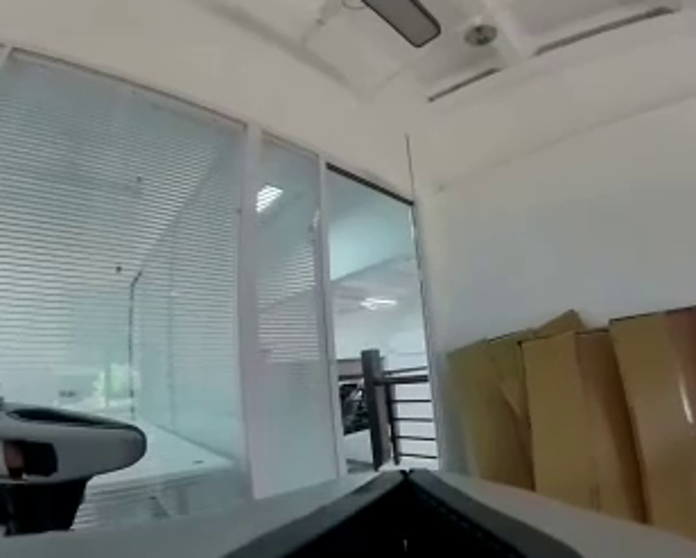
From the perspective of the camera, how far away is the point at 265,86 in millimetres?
1684

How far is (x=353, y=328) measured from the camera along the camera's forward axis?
70.19 inches

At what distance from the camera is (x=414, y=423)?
2.786m

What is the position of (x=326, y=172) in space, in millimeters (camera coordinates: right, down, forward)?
(-129, -594, 1907)

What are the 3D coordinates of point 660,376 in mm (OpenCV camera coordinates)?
(1382, 424, 1089)

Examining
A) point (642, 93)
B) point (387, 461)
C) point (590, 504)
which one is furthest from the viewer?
point (387, 461)

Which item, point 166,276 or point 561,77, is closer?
point 166,276

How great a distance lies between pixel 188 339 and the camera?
1.205m

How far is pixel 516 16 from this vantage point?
1968 millimetres

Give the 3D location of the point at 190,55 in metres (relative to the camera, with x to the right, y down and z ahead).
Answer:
(-0.759, -1.032, 1.432)

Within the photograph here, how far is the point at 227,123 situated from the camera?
59.40 inches

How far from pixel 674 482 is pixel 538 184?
73.20 inches

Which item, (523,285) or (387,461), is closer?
(523,285)

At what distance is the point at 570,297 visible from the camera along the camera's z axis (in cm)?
168.0

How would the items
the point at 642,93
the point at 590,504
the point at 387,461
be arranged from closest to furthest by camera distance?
the point at 590,504
the point at 642,93
the point at 387,461

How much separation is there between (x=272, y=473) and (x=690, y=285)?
7.139ft

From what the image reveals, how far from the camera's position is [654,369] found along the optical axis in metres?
1.117

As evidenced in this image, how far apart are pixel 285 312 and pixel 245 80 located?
1.166 meters

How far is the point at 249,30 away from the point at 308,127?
2.141 ft

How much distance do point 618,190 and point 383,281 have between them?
4.947 ft

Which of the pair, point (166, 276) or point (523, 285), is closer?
point (166, 276)

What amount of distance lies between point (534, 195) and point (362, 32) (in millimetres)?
1640

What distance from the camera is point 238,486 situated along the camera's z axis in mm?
1164
